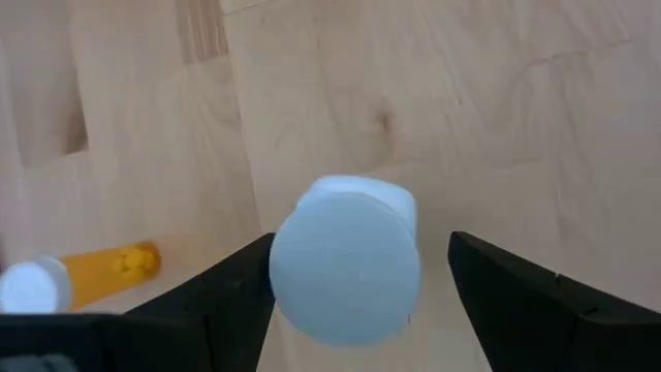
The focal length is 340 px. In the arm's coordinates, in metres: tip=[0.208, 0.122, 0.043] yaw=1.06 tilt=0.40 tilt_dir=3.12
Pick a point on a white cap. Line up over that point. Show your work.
White cap: at (345, 258)
Spot straight below the gripper: (364, 245)
Gap right in the image: about -0.001 m
Gap up in the image: about 0.002 m
Image right, in the arm's axes = (cos(yaw), sin(yaw)) = (cos(1.06), sin(1.06)) = (0.489, 0.872)
Image up, in the arm's axes = (-sin(yaw), cos(yaw)) = (-0.872, 0.489)
Move = gap right * image right + gap up * image up = -0.001 * (0.489, 0.872) + 0.002 * (-0.872, 0.489) = (-0.002, 0.000) m
Goal = tip + move = (0.208, 0.122) + (-0.002, 0.000) = (0.206, 0.122) m
Distance to move = sqrt((-0.002)^2 + 0.000^2) = 0.002 m
Lined up before moving (within 0.02 m)? 0.002 < 0.02, so yes
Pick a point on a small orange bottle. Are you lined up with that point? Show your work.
Small orange bottle: at (49, 284)
Spot straight below the gripper: (364, 245)
Gap right in the image: about -0.116 m
Gap up in the image: about -0.018 m
Image right, in the arm's axes = (cos(yaw), sin(yaw)) = (cos(1.06), sin(1.06)) = (0.489, 0.872)
Image up, in the arm's axes = (-sin(yaw), cos(yaw)) = (-0.872, 0.489)
Move = gap right * image right + gap up * image up = -0.116 * (0.489, 0.872) + (-0.018) * (-0.872, 0.489) = (-0.041, -0.110) m
Goal = tip + move = (0.208, 0.122) + (-0.041, -0.110) = (0.167, 0.012) m
Distance to move = sqrt((-0.041)^2 + (-0.110)^2) = 0.117 m
Lined up (within 0.02 m)? 0.117 >= 0.02, so no
